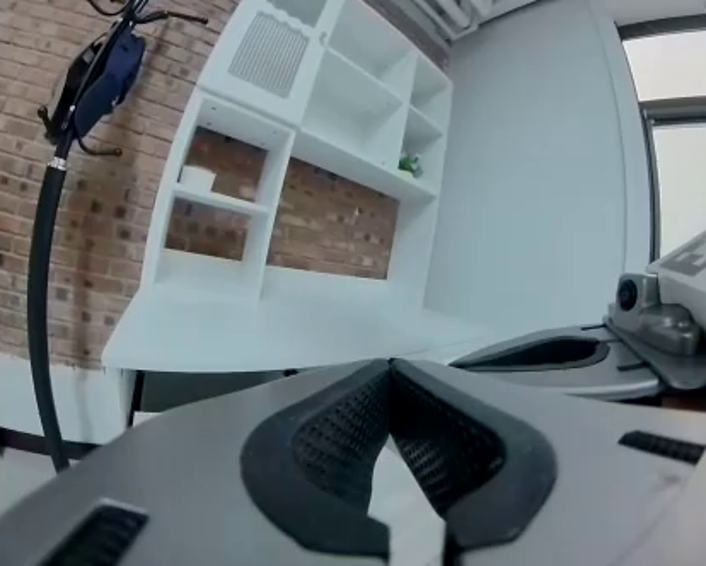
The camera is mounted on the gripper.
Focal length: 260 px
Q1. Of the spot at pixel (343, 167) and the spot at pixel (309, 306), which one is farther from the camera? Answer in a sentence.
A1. The spot at pixel (343, 167) is further.

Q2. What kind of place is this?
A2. It's an indoor room with a brick-patterned wall and a white desk with shelves.

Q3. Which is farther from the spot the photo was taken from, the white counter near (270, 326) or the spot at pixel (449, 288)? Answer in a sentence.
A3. I'd go with the spot at pixel (449, 288).

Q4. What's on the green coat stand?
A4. The stand is black; something dark blue hangs on it.

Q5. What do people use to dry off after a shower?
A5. A towel

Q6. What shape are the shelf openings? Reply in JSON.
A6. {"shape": "rectangular"}

